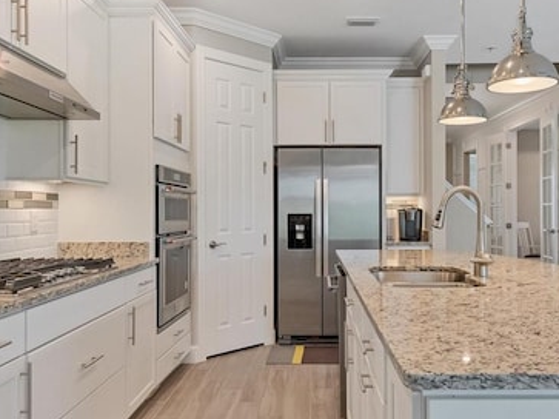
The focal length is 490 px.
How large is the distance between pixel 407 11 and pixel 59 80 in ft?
8.88

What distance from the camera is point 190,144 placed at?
388 centimetres

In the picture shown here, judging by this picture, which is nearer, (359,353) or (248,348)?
(359,353)

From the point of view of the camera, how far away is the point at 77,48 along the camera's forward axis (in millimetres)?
2752

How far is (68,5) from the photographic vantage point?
2.65 meters

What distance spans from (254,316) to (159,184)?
162cm

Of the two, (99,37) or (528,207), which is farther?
(528,207)

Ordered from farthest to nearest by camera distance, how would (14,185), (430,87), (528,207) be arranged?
1. (528,207)
2. (430,87)
3. (14,185)

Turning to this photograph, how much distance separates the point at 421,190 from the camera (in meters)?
4.73

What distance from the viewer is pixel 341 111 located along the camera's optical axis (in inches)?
178

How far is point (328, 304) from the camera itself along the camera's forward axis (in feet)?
14.4

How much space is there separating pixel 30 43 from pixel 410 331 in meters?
2.13

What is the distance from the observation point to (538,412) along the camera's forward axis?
0.82 meters

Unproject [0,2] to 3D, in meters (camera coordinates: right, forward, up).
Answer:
(-1.14, 2.13, 0.85)

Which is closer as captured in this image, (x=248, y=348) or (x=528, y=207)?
(x=248, y=348)

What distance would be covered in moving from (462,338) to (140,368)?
2.20 m

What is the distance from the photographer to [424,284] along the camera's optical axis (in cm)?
238

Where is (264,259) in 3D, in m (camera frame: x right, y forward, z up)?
(-0.12, 4.36, -0.44)

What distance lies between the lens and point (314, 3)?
12.3 feet

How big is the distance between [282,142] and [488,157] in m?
5.21

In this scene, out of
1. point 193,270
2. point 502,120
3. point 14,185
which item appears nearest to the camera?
point 14,185

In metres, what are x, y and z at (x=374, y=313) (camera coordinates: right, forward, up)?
(0.26, 1.32, -0.28)

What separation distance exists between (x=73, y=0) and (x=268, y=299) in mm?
2749
